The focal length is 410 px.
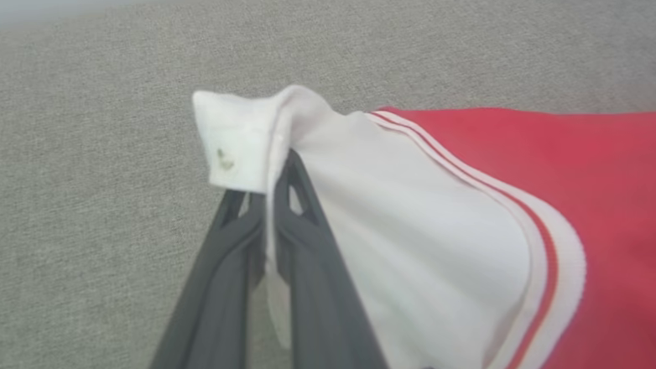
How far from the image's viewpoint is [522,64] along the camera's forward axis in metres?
0.282

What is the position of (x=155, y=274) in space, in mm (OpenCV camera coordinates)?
(-80, 42, 190)

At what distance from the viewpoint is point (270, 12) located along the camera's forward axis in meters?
0.301

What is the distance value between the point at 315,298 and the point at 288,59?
0.226 m

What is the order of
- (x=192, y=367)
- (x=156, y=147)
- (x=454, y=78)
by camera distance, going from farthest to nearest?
(x=454, y=78) > (x=156, y=147) > (x=192, y=367)

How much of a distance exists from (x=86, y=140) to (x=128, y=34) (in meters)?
0.103

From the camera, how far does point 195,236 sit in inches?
7.90

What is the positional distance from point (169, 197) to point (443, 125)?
0.155m

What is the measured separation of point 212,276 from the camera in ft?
0.229

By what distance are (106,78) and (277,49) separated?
116 millimetres

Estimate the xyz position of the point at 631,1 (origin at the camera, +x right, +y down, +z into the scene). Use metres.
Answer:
(0.251, -0.151, 0.339)

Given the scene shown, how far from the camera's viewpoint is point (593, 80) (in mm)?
278

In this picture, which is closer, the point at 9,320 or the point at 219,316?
the point at 219,316

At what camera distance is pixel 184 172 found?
21.8 cm

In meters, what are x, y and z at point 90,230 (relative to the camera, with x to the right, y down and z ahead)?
(-0.118, 0.023, 0.198)

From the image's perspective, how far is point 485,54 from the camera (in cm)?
28.5

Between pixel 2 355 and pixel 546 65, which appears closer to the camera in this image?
pixel 2 355

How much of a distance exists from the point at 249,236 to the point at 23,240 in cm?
17.8

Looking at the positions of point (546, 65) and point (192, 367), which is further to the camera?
point (546, 65)

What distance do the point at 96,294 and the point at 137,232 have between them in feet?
0.107

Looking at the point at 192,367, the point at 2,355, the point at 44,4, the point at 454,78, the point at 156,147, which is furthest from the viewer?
the point at 44,4

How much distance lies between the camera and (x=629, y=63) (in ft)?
0.956

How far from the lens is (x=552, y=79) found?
275mm
